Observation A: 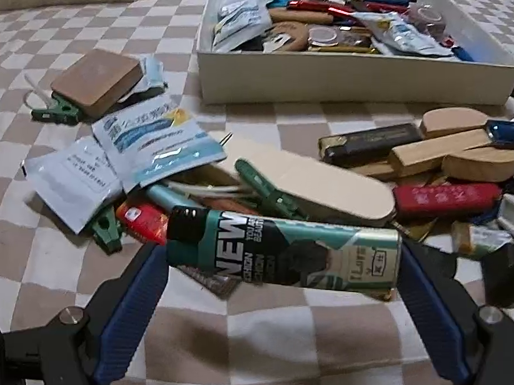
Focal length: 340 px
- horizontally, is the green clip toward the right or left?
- left
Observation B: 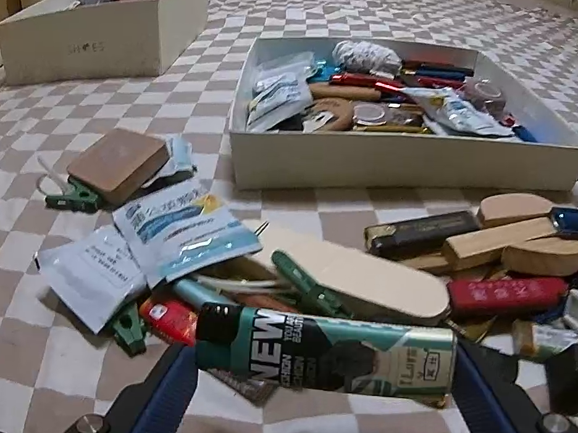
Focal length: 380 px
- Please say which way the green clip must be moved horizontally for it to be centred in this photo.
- right
